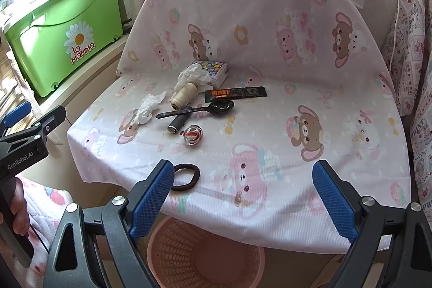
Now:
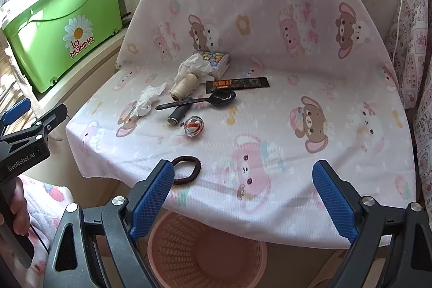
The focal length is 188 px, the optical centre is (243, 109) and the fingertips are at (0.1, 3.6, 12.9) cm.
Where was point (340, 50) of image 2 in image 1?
[336, 59]
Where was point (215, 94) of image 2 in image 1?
[214, 103]
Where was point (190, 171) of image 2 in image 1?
[189, 178]
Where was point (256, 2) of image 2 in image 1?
[254, 13]
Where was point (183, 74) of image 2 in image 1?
[183, 84]
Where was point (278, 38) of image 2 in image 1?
[275, 48]
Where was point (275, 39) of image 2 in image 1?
[272, 50]
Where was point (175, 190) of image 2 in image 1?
[175, 196]
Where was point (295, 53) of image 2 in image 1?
[292, 63]
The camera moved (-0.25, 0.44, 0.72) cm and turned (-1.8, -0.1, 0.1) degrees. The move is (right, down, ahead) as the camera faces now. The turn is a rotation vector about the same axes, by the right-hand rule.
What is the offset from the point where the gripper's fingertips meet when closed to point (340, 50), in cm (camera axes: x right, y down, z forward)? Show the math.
Match in image 1: (336, 59)
Lens distortion: too large to triangulate
Depth ≈ 27.8 cm
Right of the camera ≈ 16.4 cm
Down from the camera ≈ -10.1 cm
From the fingertips = (right, down, depth) − fingertips = (16.4, -10.1, 27.8) − (0.1, 3.6, 12.9) = (16.3, -13.7, 14.9) cm
Would closing now pinch that exact spot? no
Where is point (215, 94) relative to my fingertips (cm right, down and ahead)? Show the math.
Match in image 1: (214, 103)
Lens distortion: small
Corrected for the turn = (214, 103) rotated by (1.8, 0.1, -0.1) degrees = (214, 97)
Disparity in y = 97 − 94 = 3 px, too small to triangulate
Depth ≈ 27.4 cm
Right of the camera = (x − centre x) × depth / focal length = (215 − 243) × 27.4 / 188 = -4.1 cm
Down from the camera = (y − centre y) × depth / focal length = (94 − 109) × 27.4 / 188 = -2.2 cm
From the fingertips = (right, down, depth) − fingertips = (-4.1, -2.2, 27.4) − (0.1, 3.6, 12.9) = (-4.2, -5.8, 14.5) cm
Would closing now pinch that exact spot? no
